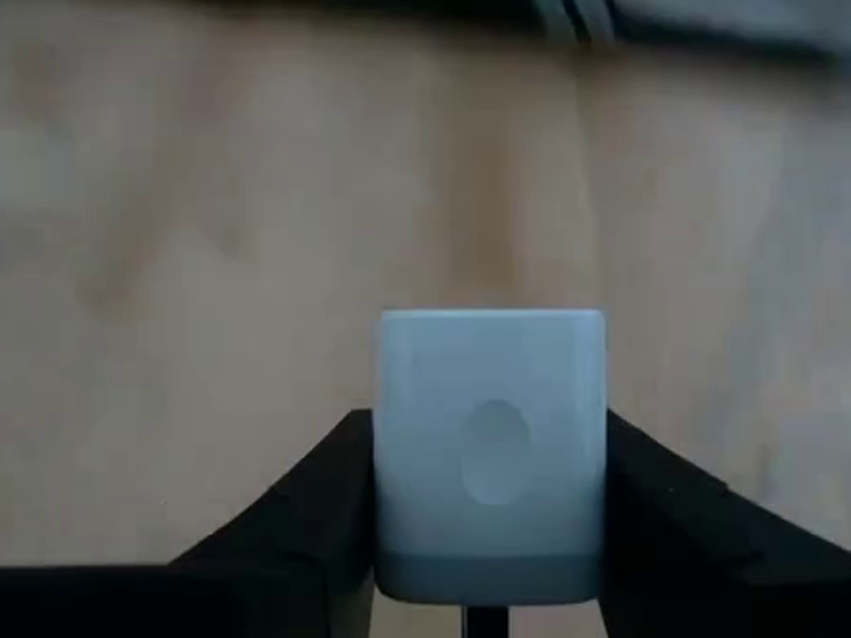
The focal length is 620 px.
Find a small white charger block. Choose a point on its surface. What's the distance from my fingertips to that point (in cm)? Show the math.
Where the fingertips would meet: pixel (477, 436), depth ≈ 10.9 cm
Small white charger block: pixel (491, 412), depth ≈ 8.5 cm
Ahead = object depth - fingertip depth = 8.5 - 10.9 = -2.4 cm
Right of the fingertips ≈ 0.0 cm
Down from the fingertips ≈ -0.7 cm
Straight-line distance = √(ahead² + right² + down²) = √((-2.4)² + 0.0² + (-0.7)²) = 2.5 cm
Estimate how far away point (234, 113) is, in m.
0.372
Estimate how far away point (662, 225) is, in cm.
35.2
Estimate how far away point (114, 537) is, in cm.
20.9
